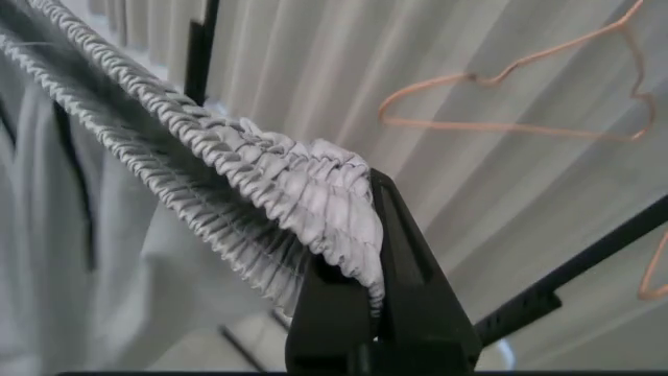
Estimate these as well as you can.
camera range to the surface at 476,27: 0.912 meters
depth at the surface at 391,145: 1.182 meters
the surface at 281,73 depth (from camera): 1.304 meters
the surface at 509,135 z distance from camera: 0.963 meters
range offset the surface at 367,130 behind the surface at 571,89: 0.364 meters
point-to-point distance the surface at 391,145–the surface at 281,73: 0.518 meters
